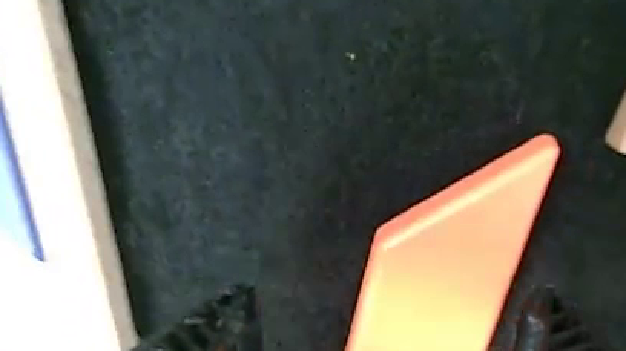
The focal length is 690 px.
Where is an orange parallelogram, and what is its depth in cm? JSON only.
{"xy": [444, 258], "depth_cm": 12.5}
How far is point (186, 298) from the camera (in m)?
0.14
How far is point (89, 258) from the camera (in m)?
0.13
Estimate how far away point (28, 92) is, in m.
0.12
